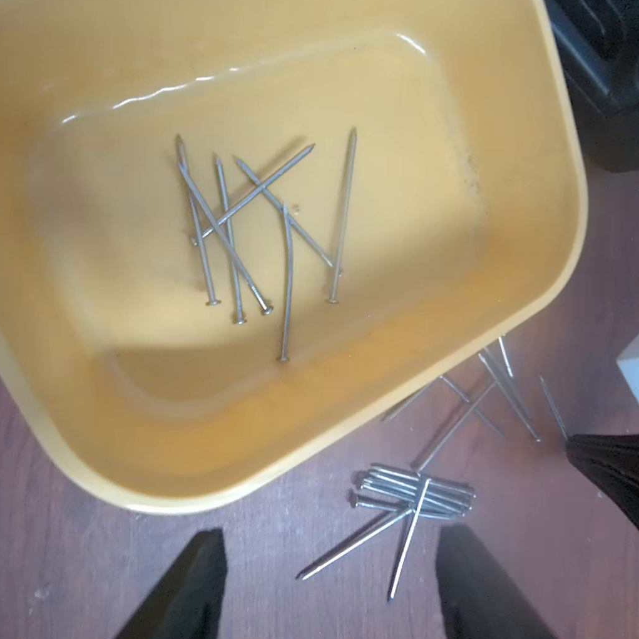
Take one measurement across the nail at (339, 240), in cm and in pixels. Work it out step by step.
Physical span ~ 8.8 cm
Endpoints: (332, 303), (354, 127)
Span in the image = sqrt((354 - 332)**2 + (303 - 127)**2) = 177 px
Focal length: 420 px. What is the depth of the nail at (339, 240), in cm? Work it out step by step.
Distance = focal length * physical span / span in the image = 420 * 8.8 / 177 = 20.9 cm
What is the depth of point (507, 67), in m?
0.208
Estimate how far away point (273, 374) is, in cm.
21.2
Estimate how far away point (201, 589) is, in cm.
7.7
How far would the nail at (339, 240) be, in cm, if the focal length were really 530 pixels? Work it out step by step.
Distance = focal length * physical span / span in the image = 530 * 8.8 / 177 = 26.4 cm
